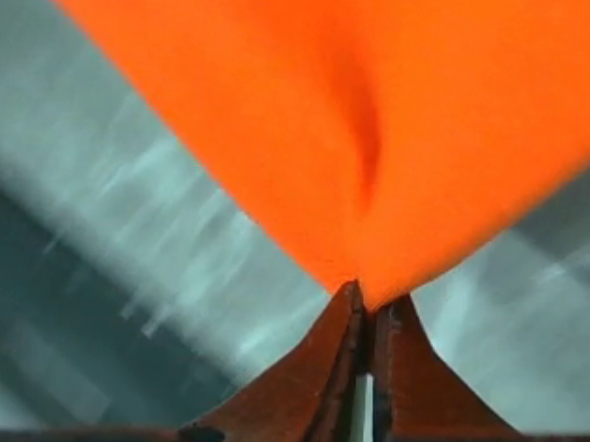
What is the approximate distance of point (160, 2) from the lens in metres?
0.186

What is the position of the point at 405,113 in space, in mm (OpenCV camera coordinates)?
(24, -23, 157)

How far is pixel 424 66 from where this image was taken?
6.13 inches

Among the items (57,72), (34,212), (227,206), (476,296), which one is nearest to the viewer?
(476,296)

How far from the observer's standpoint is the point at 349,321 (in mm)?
117

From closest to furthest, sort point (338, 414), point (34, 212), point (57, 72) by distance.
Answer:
point (338, 414) < point (57, 72) < point (34, 212)

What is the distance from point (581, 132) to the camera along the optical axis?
14.6cm

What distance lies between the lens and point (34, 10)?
0.248 meters

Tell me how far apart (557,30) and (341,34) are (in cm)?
4.8

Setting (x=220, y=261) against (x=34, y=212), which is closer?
(x=220, y=261)

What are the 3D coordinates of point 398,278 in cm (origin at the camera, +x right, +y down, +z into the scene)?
(2.0, 1.1, 14.4)

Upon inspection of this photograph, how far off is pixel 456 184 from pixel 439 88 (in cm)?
2.1

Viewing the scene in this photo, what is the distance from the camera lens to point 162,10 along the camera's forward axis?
186mm

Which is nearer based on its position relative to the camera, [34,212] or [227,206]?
[227,206]

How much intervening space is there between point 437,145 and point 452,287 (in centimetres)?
5.4

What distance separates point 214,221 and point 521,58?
0.120 meters

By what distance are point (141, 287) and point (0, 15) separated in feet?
0.338

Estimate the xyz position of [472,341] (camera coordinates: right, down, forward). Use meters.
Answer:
(0.048, 0.033, 0.195)

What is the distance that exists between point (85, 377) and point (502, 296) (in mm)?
193

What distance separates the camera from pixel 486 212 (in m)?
0.150

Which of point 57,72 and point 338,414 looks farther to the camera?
point 57,72

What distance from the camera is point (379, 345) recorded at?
4.18 inches

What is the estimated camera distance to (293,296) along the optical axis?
0.753 ft
